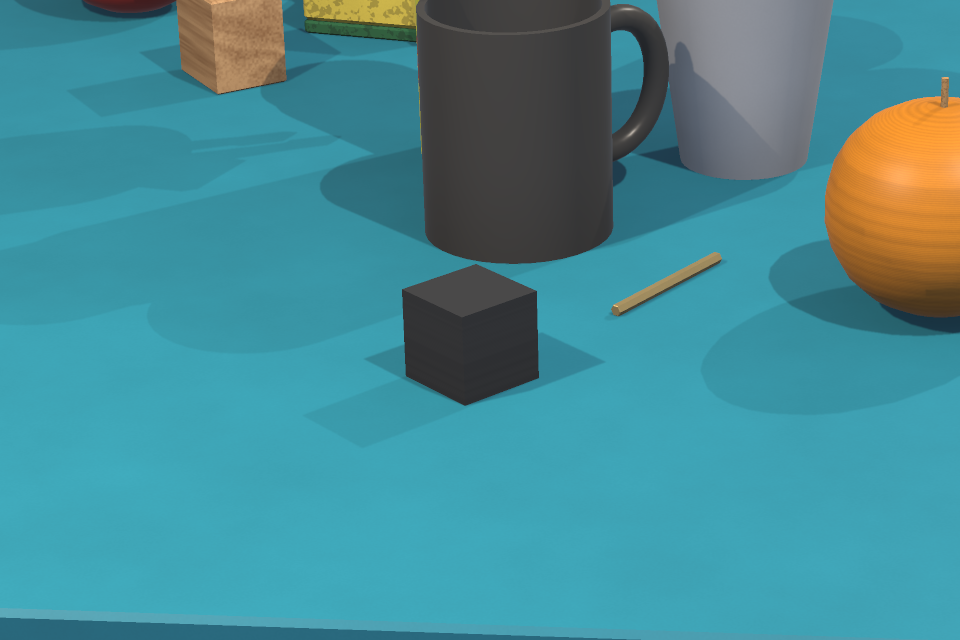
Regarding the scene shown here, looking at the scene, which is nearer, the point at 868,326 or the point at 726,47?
the point at 868,326

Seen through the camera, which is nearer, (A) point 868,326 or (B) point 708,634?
(B) point 708,634

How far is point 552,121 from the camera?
3.331 feet

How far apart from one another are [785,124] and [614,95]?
0.402ft

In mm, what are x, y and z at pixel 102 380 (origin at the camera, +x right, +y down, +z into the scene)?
(-127, 20, 953)

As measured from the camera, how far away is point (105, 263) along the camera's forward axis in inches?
41.22

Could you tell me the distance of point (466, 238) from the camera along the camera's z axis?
1037 mm

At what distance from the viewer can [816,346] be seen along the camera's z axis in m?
0.96

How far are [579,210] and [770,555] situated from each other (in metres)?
0.24

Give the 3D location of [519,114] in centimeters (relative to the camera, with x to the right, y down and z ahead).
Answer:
(1.4, -7.3, 101.2)

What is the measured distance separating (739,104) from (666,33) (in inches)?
1.58

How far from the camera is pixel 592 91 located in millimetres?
1022

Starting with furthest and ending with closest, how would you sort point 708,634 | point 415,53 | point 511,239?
point 415,53
point 511,239
point 708,634

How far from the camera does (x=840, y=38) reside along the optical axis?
49.70 inches

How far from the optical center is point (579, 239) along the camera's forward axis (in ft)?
3.41

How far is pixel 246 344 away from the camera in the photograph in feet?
3.20

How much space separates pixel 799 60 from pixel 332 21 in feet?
0.92
